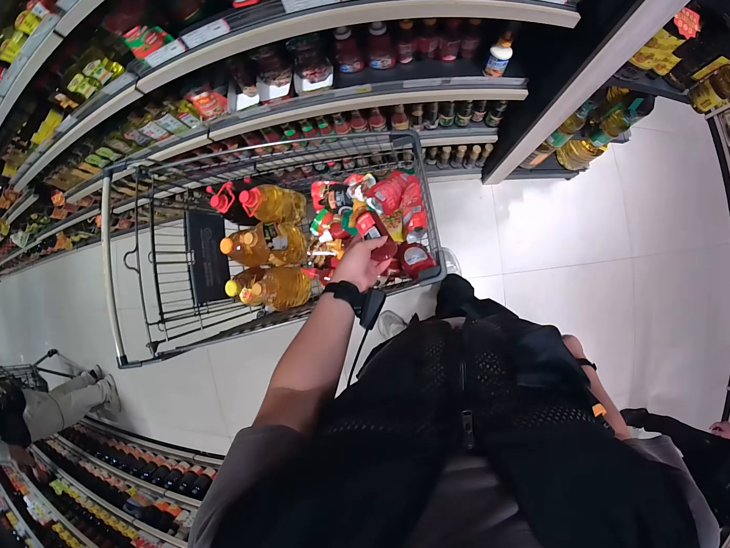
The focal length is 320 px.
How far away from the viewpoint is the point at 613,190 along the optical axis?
1358 millimetres

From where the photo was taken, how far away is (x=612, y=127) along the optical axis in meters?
0.708

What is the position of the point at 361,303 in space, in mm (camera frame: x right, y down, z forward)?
(-6, 51, 551)

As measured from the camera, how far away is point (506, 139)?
98.1 centimetres

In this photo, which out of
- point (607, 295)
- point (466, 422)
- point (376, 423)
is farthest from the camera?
point (607, 295)

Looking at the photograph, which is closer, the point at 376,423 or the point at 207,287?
the point at 376,423

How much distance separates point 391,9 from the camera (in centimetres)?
40.4

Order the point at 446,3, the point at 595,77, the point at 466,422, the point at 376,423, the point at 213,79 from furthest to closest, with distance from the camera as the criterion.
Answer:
the point at 213,79
the point at 595,77
the point at 446,3
the point at 376,423
the point at 466,422

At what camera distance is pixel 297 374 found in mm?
432

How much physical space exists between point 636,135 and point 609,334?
1251 mm

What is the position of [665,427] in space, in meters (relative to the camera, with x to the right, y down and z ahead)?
(1.496, 0.841, 0.964)

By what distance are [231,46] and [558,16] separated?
611 millimetres

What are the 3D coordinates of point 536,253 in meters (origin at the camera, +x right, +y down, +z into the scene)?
(0.841, -0.097, 1.421)

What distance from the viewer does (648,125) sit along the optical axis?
1.278 meters

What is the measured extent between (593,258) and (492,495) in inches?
64.26

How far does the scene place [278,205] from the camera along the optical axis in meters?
0.905

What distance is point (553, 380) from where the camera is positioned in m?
0.283

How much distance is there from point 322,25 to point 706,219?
2.230m

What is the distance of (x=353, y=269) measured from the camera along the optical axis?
1.871ft

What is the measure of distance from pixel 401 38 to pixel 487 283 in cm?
119.6

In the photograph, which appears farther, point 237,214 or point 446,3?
point 237,214

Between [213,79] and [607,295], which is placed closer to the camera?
[213,79]

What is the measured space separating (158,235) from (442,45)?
0.870 metres
